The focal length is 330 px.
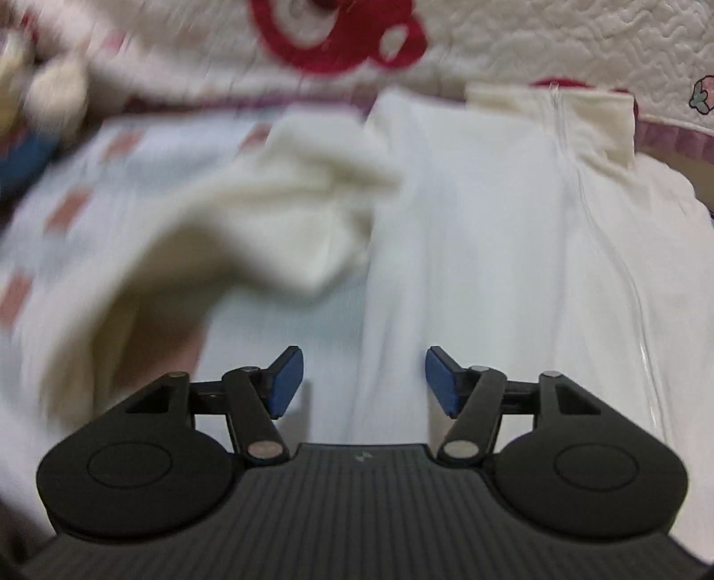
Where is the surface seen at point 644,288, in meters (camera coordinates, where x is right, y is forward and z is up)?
(0.244, 0.212, -0.011)

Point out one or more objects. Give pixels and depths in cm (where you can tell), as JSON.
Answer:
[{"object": "quilted blanket", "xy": [580, 53], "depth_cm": 26.3}, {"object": "white zip-front garment", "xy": [512, 232]}, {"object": "stuffed toy", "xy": [48, 93]}]

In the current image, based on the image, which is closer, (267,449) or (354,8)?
(267,449)

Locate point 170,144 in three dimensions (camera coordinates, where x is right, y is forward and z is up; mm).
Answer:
(-241, 349, 166)

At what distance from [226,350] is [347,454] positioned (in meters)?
0.17

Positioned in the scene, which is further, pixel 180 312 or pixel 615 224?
pixel 615 224

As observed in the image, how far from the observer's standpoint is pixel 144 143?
355 mm

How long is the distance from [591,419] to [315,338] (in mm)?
174

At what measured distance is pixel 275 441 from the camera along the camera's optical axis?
0.06 metres

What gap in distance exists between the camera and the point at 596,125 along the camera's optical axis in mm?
300

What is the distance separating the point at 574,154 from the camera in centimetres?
31.7

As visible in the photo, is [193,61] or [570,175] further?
[193,61]

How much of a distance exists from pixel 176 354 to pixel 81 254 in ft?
0.57

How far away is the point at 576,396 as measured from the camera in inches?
2.97

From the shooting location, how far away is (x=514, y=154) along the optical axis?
296mm

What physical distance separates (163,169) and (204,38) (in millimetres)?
204

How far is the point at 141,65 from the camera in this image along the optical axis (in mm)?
346

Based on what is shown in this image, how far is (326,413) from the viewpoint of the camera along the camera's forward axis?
18.4cm
